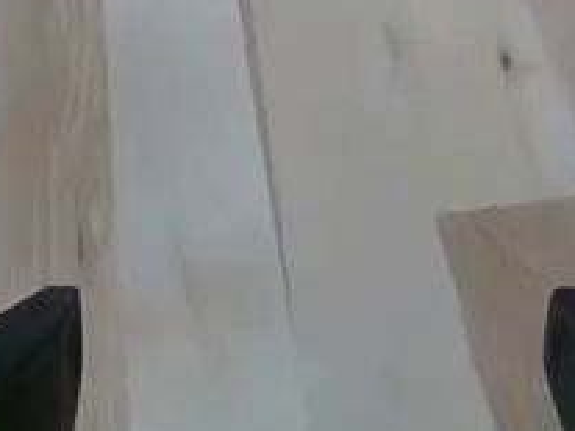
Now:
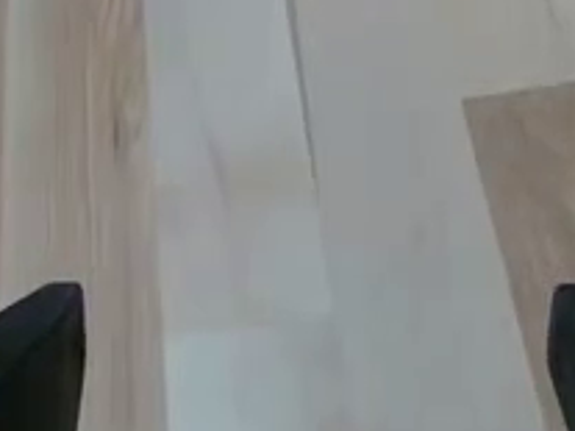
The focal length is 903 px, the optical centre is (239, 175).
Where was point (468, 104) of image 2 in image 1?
[444, 219]
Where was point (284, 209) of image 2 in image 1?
[256, 330]
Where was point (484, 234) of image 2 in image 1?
[462, 359]
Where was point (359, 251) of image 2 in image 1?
[335, 375]
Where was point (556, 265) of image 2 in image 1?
[536, 392]
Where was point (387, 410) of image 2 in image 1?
out of view
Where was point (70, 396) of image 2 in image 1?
on the gripper
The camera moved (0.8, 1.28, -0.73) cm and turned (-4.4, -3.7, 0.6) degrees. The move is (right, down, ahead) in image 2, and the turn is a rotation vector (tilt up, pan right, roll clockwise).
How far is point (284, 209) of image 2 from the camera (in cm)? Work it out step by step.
Match in image 1: (256, 330)
Lens distortion: small
With the camera's turn undone = (256, 330) rotated by (4.4, 3.7, -0.6) degrees = (315, 259)
Disparity in y = 259 - 209 = 50 px
Pixels from centre = 259 - 175 = 84 px
Depth = (focal length · move down - pixels from centre · move ahead) / disparity = (903 · 1.28 - 84 · (-0.73)) / 50 = (1155.84 - (-61.32)) / 50 = 1217.16 / 50 = 24.3 cm
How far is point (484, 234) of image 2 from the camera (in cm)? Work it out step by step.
Match in image 1: (462, 359)
Lens distortion: small
With the camera's turn undone = (462, 359) rotated by (4.4, 3.7, -0.6) degrees = (523, 288)
Disparity in y = 288 - 234 = 54 px
Pixels from centre = 288 - 175 = 113 px
Depth = (focal length · move down - pixels from centre · move ahead) / disparity = (903 · 1.28 - 113 · (-0.73)) / 54 = (1155.84 - (-82.49)) / 54 = 1238.33 / 54 = 22.9 cm
